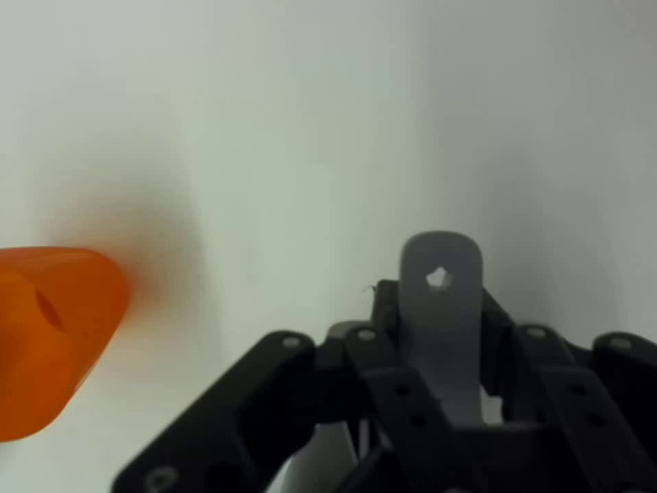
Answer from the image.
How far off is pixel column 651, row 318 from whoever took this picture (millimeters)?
262

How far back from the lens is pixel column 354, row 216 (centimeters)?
26.2

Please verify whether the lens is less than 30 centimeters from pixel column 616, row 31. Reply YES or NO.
YES

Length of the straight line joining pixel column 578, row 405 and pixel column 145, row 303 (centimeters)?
23.6

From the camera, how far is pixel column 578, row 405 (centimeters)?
9.4

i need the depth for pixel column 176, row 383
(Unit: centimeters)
28.5

